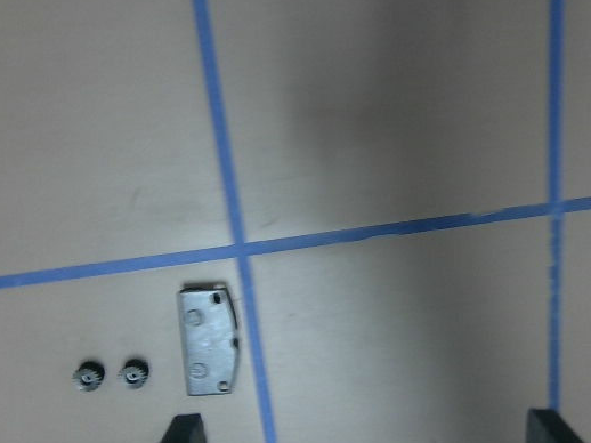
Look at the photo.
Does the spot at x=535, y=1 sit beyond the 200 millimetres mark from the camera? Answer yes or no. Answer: yes
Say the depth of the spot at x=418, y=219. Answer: Depth: 399 millimetres.
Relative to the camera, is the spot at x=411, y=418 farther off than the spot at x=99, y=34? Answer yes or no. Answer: yes
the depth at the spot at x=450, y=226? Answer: Depth: 400 millimetres.
